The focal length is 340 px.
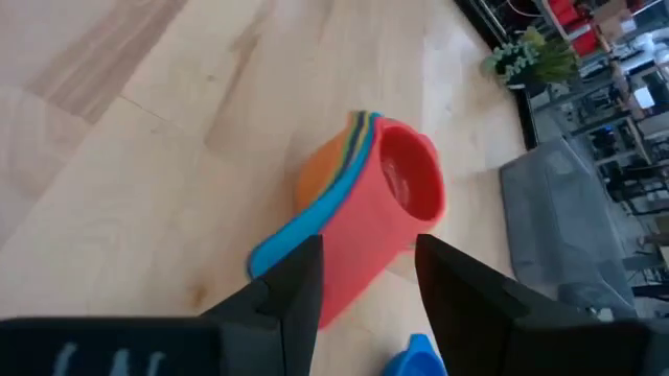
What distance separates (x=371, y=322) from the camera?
220mm

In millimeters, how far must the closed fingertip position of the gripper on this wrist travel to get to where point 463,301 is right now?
40

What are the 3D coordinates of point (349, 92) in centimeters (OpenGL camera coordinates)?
(1.1, 8.3, -29.0)

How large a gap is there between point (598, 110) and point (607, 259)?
392.3 cm

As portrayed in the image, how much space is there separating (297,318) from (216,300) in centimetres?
10.7

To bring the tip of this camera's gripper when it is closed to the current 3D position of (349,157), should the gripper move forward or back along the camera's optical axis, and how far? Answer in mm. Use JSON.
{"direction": "forward", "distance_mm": 56}

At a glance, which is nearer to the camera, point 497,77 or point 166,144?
point 166,144

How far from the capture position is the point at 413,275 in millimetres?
266

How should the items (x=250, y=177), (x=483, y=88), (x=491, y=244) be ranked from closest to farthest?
(x=250, y=177), (x=491, y=244), (x=483, y=88)

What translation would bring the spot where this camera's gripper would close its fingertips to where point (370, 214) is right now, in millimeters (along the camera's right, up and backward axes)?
(4, 7, -44)

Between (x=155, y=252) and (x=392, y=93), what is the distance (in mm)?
264

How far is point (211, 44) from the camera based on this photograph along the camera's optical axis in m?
0.21

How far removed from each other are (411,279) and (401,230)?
0.11 metres

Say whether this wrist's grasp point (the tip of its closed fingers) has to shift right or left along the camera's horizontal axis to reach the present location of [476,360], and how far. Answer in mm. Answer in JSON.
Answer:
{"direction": "right", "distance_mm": 18}

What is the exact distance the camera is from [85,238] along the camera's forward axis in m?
0.13

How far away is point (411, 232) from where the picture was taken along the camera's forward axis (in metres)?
0.17

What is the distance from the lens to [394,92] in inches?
13.48

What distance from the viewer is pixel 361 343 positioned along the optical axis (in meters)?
0.21

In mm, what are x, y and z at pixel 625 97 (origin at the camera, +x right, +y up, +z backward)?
(2539, 811, -2953)

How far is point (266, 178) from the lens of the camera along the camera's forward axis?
7.95 inches

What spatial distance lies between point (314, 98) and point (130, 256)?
0.17 meters

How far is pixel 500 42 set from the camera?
2.122 ft

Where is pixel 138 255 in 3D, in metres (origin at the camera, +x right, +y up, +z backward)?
(-0.085, -0.028, -0.144)

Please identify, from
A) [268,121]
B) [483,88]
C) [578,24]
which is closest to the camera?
[268,121]

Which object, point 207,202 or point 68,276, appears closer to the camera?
point 68,276

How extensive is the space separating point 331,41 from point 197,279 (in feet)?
0.76

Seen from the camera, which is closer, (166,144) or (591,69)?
(166,144)
